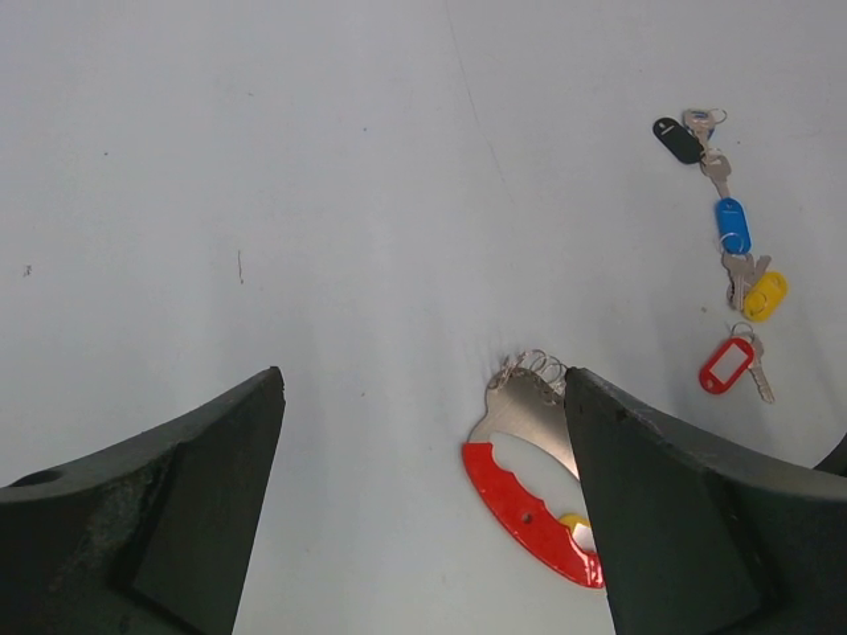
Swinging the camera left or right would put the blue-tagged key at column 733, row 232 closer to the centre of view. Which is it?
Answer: Right
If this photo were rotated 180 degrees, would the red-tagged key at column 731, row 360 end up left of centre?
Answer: Yes
